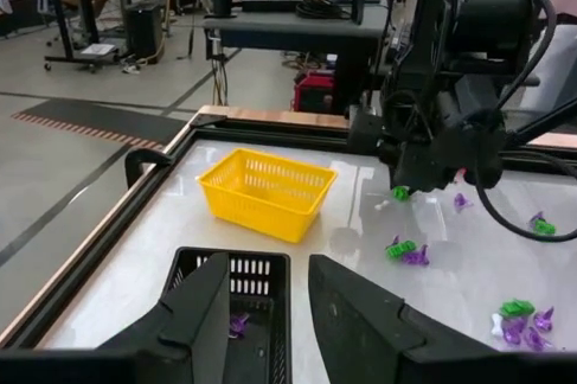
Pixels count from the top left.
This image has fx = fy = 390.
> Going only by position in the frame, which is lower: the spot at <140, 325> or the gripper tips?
The spot at <140, 325>
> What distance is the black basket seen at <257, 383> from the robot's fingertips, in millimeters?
248
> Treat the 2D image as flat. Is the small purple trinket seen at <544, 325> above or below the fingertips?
Below
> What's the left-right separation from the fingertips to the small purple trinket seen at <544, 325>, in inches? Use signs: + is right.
11.1
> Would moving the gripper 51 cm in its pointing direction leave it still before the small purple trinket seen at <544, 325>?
No
